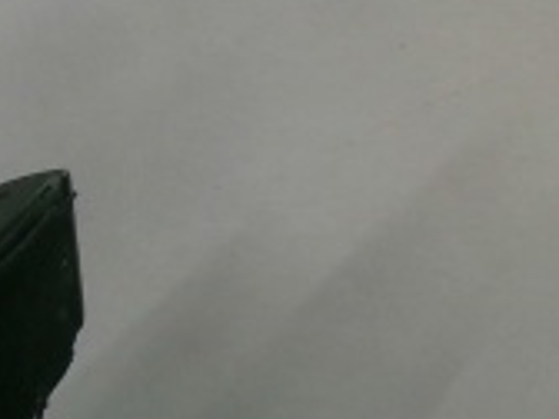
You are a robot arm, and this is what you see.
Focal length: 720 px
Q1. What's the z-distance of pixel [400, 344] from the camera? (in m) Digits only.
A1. 0.130

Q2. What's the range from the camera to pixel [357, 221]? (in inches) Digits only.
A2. 5.5

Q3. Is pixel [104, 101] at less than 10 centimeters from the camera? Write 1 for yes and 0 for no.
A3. 0

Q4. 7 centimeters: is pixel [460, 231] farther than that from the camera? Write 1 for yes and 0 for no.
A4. 1

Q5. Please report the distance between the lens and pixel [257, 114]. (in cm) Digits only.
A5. 15.0

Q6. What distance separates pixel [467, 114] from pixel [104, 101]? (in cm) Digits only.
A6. 7.6

